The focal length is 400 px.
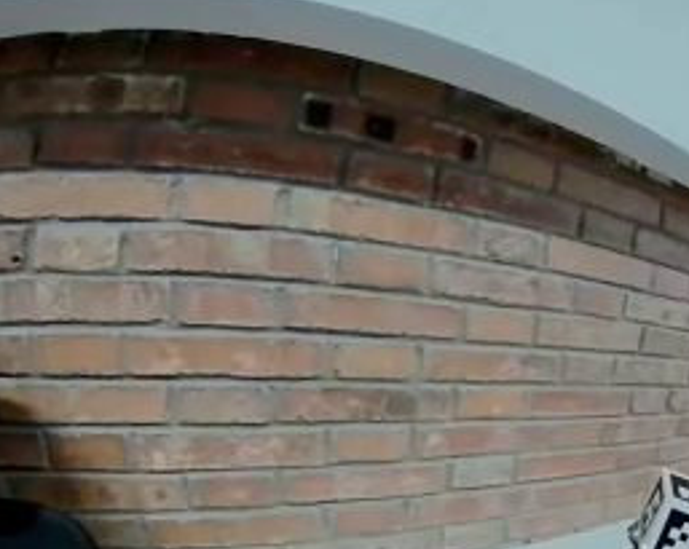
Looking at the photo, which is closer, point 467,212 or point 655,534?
point 655,534

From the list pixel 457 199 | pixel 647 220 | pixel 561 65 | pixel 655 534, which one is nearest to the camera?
pixel 655 534

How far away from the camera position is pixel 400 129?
527mm

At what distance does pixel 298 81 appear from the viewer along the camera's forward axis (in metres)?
0.51

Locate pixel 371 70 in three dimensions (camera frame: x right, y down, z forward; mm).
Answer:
(24, -258, 520)

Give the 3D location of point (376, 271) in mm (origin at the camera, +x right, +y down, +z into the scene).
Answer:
(40, -4, 524)

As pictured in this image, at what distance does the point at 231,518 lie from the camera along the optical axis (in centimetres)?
49.0

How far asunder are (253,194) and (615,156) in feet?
1.79

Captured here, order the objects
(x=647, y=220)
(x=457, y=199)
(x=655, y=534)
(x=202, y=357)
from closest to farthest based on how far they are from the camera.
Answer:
1. (x=655, y=534)
2. (x=202, y=357)
3. (x=457, y=199)
4. (x=647, y=220)

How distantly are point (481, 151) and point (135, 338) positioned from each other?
0.49m

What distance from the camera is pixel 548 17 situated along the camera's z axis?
0.40 metres

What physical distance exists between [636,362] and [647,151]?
37.5 cm

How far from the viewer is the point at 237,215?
501 millimetres

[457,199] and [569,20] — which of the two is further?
[457,199]

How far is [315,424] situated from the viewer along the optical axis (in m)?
0.51

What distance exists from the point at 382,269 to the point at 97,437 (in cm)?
41.2

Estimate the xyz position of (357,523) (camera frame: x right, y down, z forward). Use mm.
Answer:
(3, 351, 514)

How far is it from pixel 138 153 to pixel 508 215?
470 millimetres

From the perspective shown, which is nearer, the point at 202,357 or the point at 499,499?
the point at 202,357

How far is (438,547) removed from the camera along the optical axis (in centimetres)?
53.1

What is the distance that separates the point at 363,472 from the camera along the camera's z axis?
51.7 cm

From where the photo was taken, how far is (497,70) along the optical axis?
422 millimetres

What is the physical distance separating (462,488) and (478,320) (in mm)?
266
